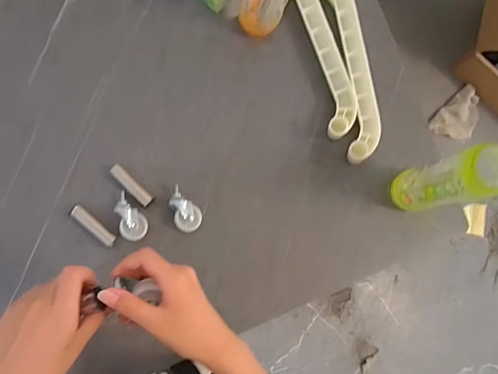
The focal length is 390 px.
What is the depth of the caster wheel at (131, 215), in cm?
56.1
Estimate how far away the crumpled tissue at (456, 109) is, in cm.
94.5
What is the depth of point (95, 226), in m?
0.545
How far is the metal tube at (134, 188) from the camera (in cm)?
56.6
